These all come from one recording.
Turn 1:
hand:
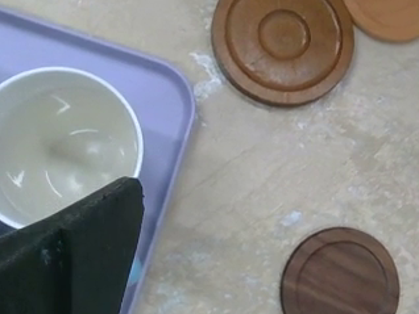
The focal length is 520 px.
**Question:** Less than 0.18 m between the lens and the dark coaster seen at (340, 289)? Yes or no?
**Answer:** No.

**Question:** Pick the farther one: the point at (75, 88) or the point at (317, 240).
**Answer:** point at (317, 240)

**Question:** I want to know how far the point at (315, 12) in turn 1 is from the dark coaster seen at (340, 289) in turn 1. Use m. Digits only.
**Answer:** 0.210

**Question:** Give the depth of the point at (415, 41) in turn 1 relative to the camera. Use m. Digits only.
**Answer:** 0.402

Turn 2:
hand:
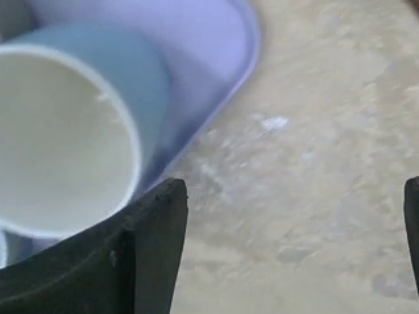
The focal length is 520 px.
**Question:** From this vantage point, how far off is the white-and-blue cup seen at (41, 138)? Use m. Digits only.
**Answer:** 0.247

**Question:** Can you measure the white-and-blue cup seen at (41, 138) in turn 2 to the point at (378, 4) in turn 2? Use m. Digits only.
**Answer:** 0.187

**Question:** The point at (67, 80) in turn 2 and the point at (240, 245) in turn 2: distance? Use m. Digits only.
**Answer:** 0.169

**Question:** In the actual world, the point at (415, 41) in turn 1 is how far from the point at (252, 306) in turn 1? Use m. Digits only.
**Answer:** 0.246

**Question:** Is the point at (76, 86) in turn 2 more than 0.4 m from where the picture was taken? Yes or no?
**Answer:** No.

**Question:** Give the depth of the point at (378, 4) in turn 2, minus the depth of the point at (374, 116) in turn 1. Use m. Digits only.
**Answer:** -0.118

